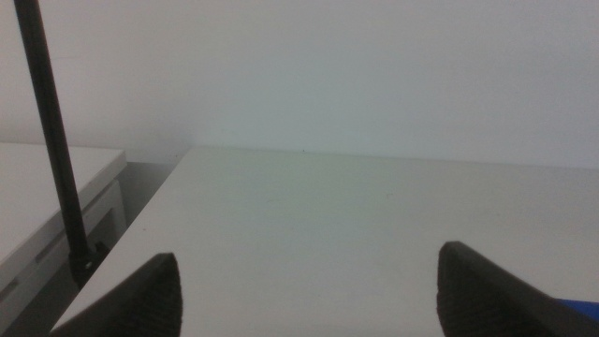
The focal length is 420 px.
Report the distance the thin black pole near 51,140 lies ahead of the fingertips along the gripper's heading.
Around 32.4 centimeters forward.
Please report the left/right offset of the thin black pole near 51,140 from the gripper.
25.9 centimeters to the left, roughly.
